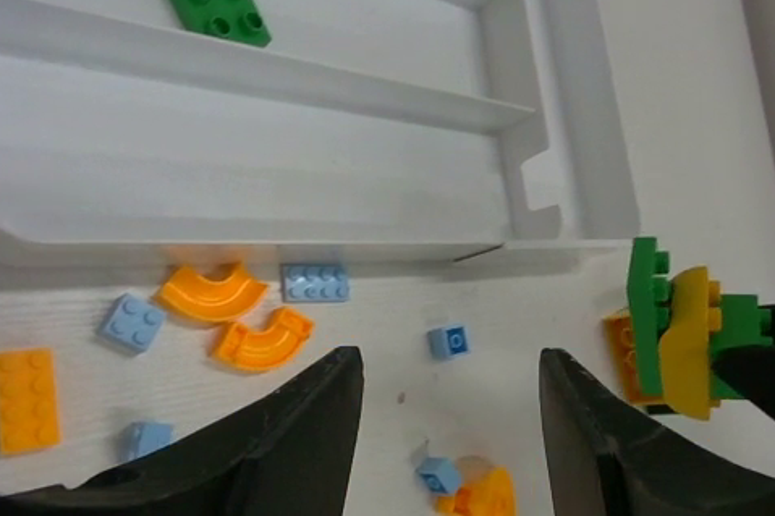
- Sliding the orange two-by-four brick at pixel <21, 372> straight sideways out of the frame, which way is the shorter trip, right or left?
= left
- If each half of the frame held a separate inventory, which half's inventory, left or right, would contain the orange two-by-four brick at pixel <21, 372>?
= left
